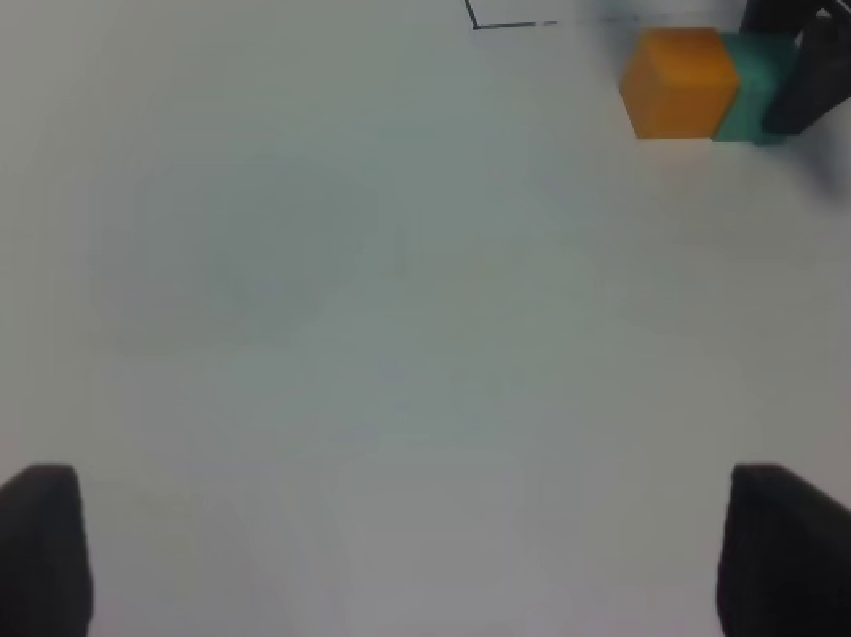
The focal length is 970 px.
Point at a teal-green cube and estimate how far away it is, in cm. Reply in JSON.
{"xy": [763, 58], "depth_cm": 47.6}
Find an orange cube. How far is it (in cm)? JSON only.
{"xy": [677, 87], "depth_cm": 46.8}
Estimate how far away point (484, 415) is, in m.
0.389
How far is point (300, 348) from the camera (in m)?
0.400
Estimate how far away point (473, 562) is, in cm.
35.3
